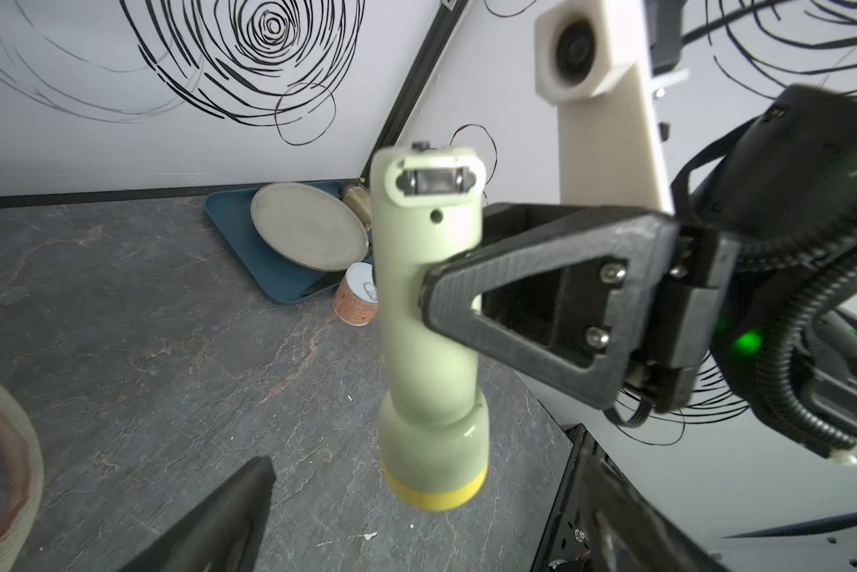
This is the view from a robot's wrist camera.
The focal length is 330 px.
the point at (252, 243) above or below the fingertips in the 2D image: above
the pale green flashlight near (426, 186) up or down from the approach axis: up
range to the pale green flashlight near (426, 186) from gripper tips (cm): 7.6
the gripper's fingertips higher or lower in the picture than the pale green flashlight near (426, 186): lower
